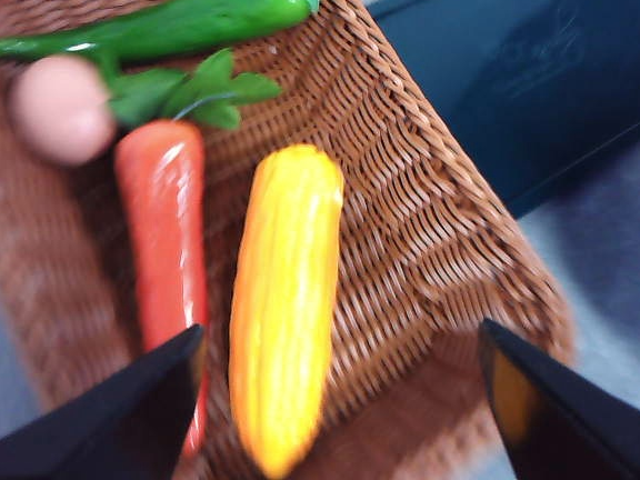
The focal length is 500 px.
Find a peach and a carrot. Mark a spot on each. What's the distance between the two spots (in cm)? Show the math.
Peach: at (61, 108), depth ~ 23.2 cm
Carrot: at (163, 230), depth ~ 22.4 cm
Offset across the image ~ 7.4 cm
Depth offset = 23.2 - 22.4 = 0.8 cm
Distance = sqrt(offset across the image**2 + depth offset**2) = sqrt(7.4**2 + 0.8**2) = 7.4 cm
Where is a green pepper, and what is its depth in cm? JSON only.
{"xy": [181, 19], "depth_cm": 25.7}
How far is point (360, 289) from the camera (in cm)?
26.3
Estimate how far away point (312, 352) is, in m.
0.212
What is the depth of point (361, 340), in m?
0.254
